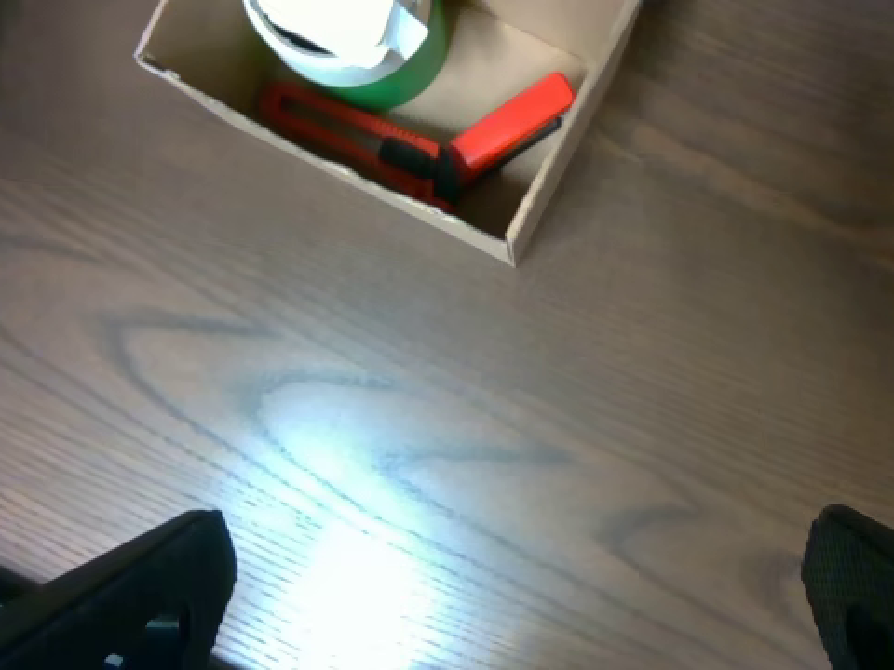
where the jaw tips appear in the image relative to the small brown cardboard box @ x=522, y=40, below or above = Below.
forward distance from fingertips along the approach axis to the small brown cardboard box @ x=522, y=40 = 0.331 meters.
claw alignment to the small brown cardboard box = 0.003 meters right, 0.081 meters up.
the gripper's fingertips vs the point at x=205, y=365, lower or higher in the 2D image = Lower.
